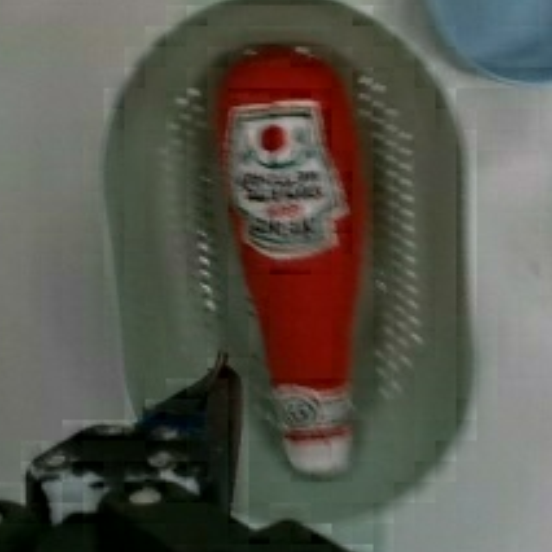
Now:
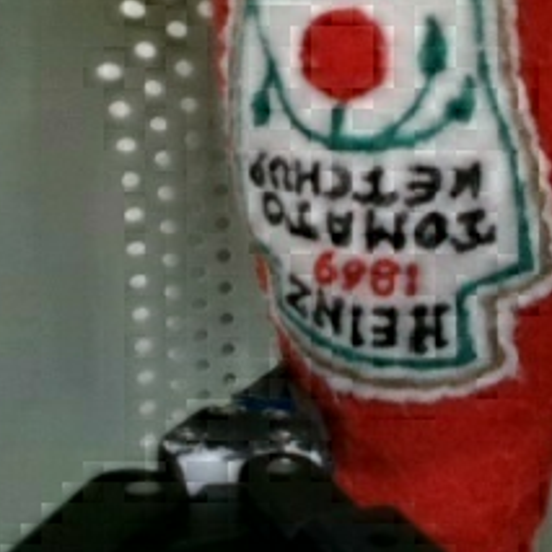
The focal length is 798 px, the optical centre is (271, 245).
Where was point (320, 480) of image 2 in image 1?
on the gripper
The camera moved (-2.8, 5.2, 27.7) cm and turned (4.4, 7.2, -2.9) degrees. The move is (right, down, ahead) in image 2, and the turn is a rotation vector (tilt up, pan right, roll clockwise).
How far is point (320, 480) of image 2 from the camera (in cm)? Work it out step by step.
Match in image 1: it moves with the camera, so can't triangulate
Depth by eye ~ 10.8 cm
